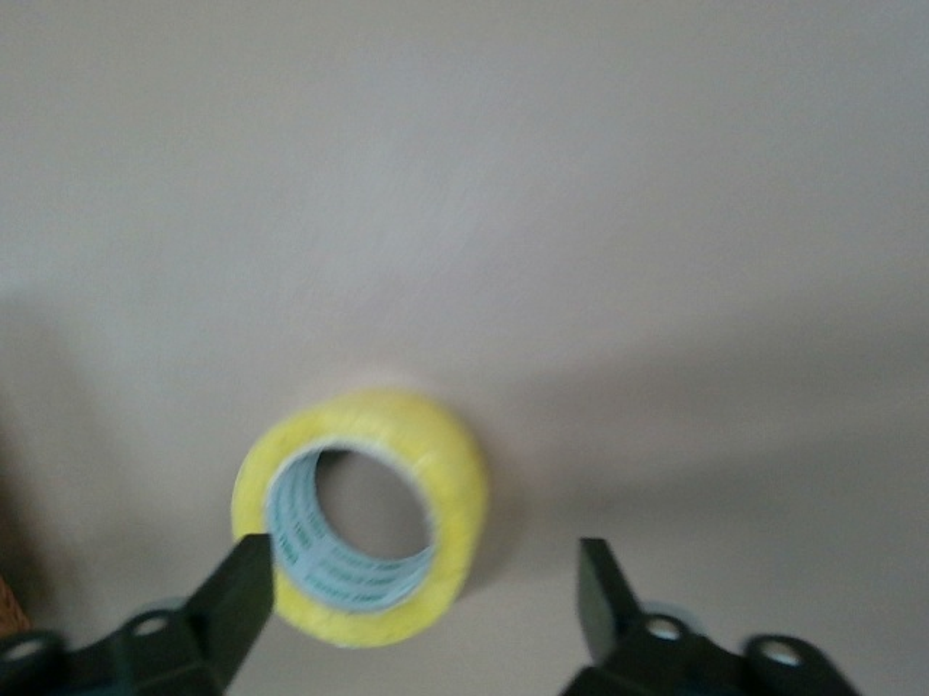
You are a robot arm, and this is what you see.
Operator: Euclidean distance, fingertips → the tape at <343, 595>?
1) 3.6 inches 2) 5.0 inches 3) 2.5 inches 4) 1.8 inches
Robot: 2
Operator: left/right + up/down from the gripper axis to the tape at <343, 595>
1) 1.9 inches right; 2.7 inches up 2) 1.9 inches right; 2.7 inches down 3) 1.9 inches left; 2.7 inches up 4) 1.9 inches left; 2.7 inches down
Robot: 4
